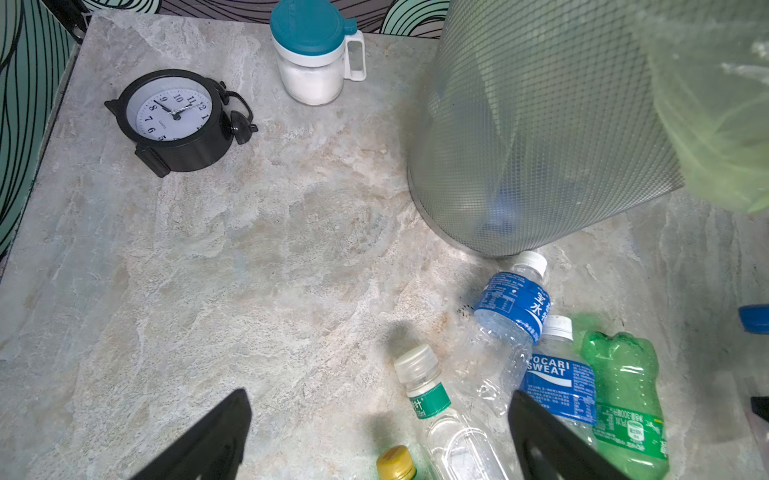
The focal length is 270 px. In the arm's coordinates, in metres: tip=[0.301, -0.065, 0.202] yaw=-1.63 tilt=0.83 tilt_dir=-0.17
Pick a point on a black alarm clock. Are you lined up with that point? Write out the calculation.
Black alarm clock: at (169, 112)
Going straight down, the gripper lands at: (353, 371)
Gap right in the picture ≈ -0.218 m
Gap up in the picture ≈ 0.260 m
Picture right, in the arm's axes = (cos(yaw), sin(yaw)) = (cos(-1.63), sin(-1.63)) = (-0.059, -0.998)
Picture up, in the arm's axes = (-sin(yaw), cos(yaw)) = (0.998, -0.059)
Move = gap right · picture right + gap up · picture up = -0.218 · (-0.059, -0.998) + 0.260 · (0.998, -0.059) = (0.272, 0.202) m
Target = tip + move = (0.301, -0.065) + (0.272, 0.202) = (0.573, 0.137) m
Length of the move = √(0.272² + 0.202²) = 0.339 m
Lined up (within 0.02 m)? 0.339 ≥ 0.02, so no
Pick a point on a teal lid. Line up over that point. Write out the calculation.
Teal lid: at (308, 25)
Going straight down, the gripper lands at: (353, 371)
Gap right in the picture ≈ -0.063 m
Gap up in the picture ≈ 0.341 m
Picture right, in the arm's axes = (cos(yaw), sin(yaw)) = (cos(-1.63), sin(-1.63)) = (-0.059, -0.998)
Picture up, in the arm's axes = (-sin(yaw), cos(yaw)) = (0.998, -0.059)
Move = gap right · picture right + gap up · picture up = -0.063 · (-0.059, -0.998) + 0.341 · (0.998, -0.059) = (0.344, 0.043) m
Target = tip + move = (0.301, -0.065) + (0.344, 0.043) = (0.645, -0.022) m
Length of the move = √(0.344² + 0.043²) = 0.347 m
Lined up already (within 0.02 m)? 0.347 ≥ 0.02, so no
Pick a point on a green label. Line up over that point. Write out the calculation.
Green label: at (629, 429)
Going straight down, the gripper lands at: (353, 371)
Gap right in the picture ≈ 0.245 m
Gap up in the picture ≈ -0.046 m
Picture right, in the arm's axes = (cos(yaw), sin(yaw)) = (cos(-1.63), sin(-1.63)) = (-0.059, -0.998)
Picture up, in the arm's axes = (-sin(yaw), cos(yaw)) = (0.998, -0.059)
Move = gap right · picture right + gap up · picture up = 0.245 · (-0.059, -0.998) + (-0.046) · (0.998, -0.059) = (-0.060, -0.242) m
Target = tip + move = (0.301, -0.065) + (-0.060, -0.242) = (0.241, -0.307) m
Length of the move = √((-0.060)² + (-0.242)²) = 0.249 m
Lined up already (within 0.02 m)? 0.249 ≥ 0.02, so no
